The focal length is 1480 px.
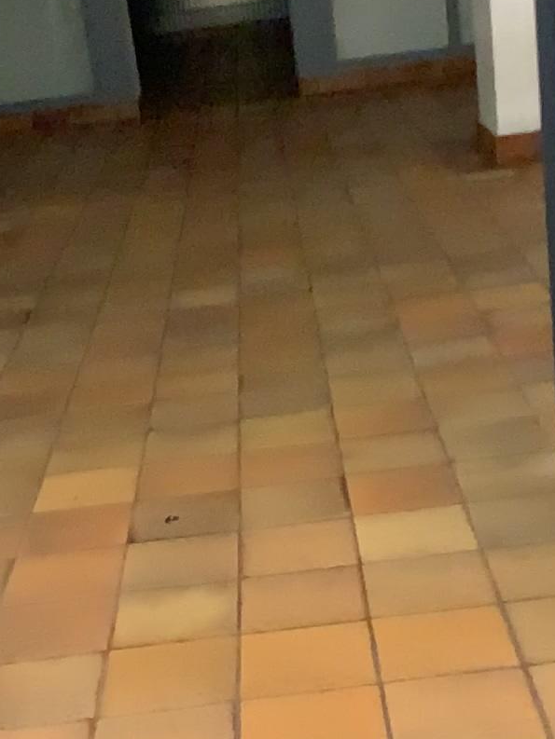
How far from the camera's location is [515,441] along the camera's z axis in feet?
11.8

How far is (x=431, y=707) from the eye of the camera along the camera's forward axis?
97.8 inches

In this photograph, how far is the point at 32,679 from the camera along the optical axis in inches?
108

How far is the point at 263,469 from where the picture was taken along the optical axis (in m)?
3.62

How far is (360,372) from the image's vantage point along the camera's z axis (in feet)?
13.9

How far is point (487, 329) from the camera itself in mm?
4480

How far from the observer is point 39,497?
361 centimetres

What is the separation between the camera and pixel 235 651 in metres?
2.76

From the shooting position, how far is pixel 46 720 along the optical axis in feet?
8.51
